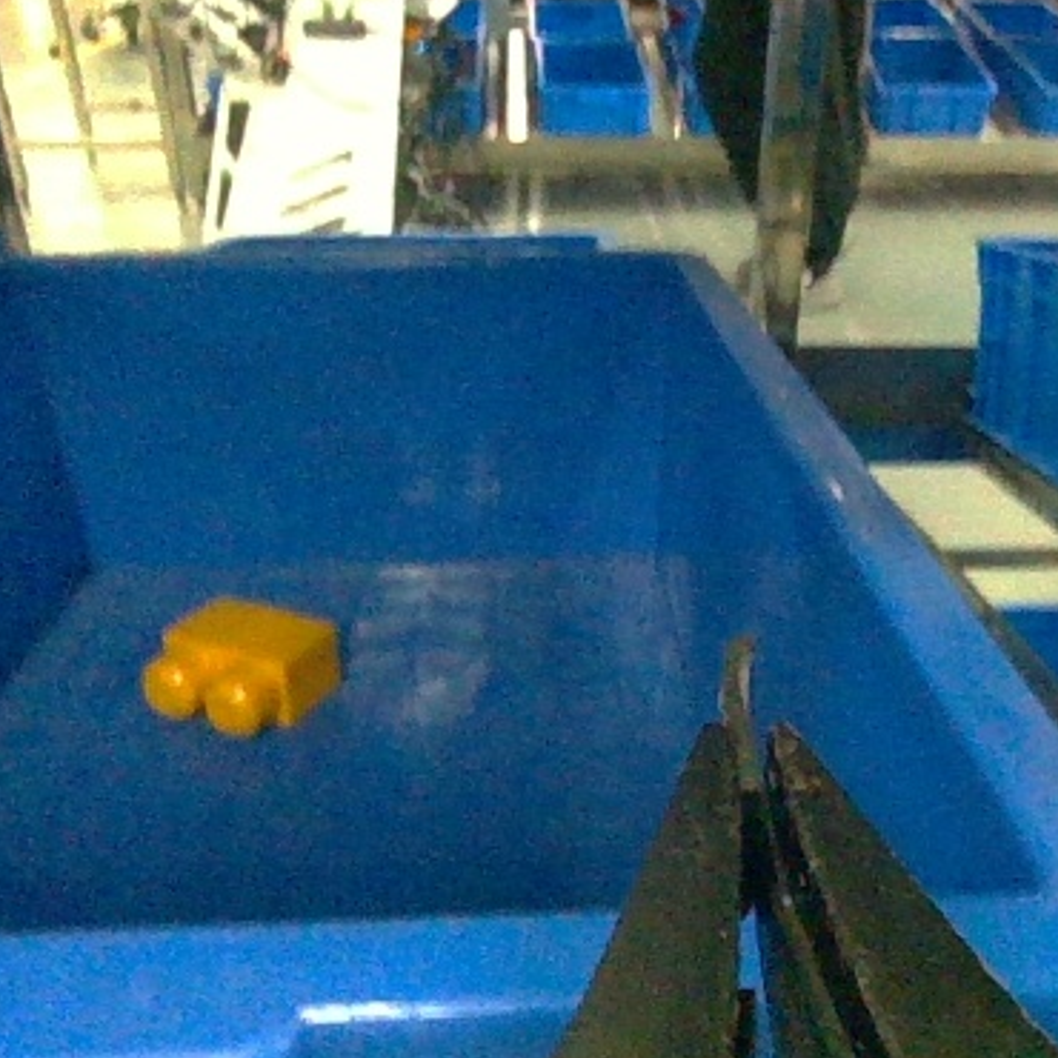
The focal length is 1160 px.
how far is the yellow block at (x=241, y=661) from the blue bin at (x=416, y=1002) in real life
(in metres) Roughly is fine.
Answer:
Roughly 0.38 metres in a straight line.
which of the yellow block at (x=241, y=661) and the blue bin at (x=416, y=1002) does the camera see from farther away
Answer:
My answer is the yellow block.
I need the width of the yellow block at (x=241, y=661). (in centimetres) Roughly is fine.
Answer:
7 centimetres, roughly.
